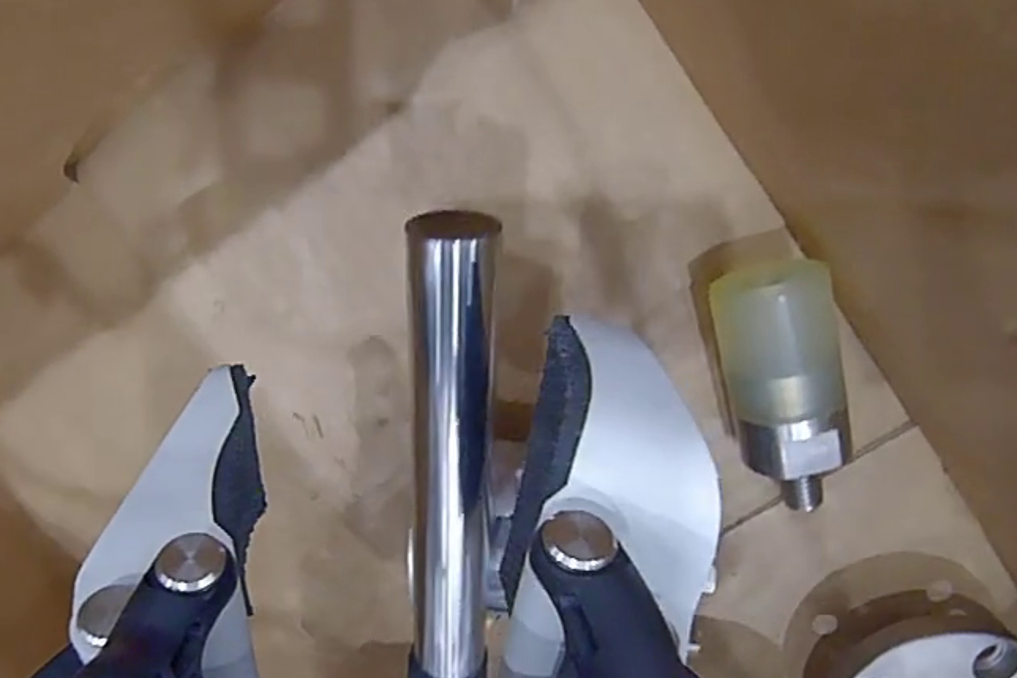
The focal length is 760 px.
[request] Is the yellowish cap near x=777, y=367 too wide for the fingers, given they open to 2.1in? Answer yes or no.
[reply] no
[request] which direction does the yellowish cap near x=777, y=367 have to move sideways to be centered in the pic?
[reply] left
